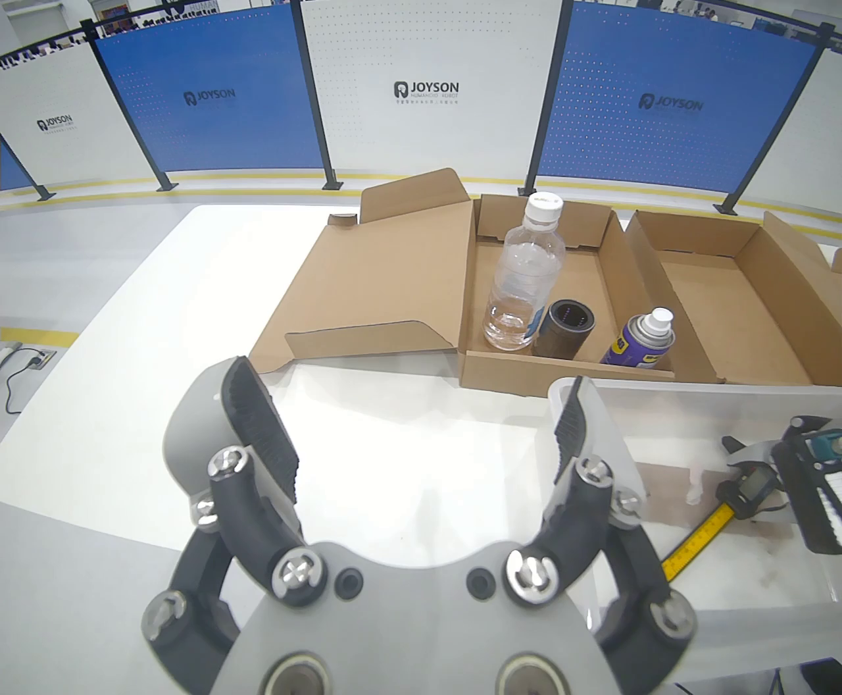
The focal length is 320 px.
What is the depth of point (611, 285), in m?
0.451
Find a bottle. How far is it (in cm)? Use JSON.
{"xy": [527, 271], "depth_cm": 30.0}
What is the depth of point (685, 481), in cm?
30.1
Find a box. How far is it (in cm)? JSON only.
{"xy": [398, 281], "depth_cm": 42.0}
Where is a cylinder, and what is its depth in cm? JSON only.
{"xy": [568, 322], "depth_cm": 35.7}
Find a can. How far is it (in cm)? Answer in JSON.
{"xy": [635, 348], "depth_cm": 29.6}
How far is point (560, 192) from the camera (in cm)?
219.9
